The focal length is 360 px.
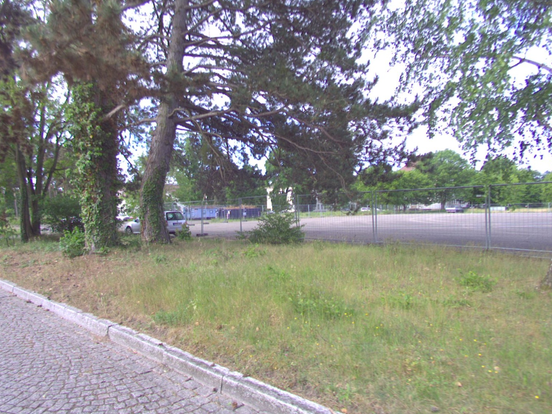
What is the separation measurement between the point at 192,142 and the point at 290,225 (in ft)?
31.1

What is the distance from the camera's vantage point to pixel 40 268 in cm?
853

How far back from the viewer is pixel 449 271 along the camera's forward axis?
277 inches

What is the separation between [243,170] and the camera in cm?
1820

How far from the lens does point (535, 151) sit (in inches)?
296

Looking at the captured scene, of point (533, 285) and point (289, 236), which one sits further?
point (289, 236)

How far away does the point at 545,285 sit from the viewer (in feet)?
18.6

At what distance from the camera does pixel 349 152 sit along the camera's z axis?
10.3 meters

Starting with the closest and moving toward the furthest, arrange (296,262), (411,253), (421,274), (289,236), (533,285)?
(533,285)
(421,274)
(296,262)
(411,253)
(289,236)

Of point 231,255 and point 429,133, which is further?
point 231,255

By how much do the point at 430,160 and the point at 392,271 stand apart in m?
3.93

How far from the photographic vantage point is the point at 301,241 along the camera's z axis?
13.8 meters

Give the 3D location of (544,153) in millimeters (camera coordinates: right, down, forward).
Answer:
(5085, -985, 7295)

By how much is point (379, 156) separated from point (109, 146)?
24.7 feet

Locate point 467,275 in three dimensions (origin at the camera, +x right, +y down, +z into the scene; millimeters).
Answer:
(3061, 1060, 6068)

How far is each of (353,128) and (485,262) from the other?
468 centimetres

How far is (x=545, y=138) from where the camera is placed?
289 inches

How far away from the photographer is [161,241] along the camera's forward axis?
451 inches

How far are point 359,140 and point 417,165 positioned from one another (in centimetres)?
265

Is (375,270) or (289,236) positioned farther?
(289,236)

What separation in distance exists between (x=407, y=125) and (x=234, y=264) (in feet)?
20.0

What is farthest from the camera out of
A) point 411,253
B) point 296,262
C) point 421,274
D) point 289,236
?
point 289,236

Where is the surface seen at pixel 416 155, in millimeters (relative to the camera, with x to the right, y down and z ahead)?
(3625, -1292, 9736)
